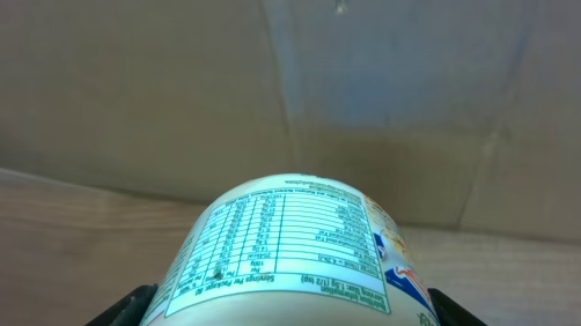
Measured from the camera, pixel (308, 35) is twenty-three centimetres away.
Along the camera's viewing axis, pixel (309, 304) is six centimetres out.
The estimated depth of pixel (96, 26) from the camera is twenty-seven centimetres.
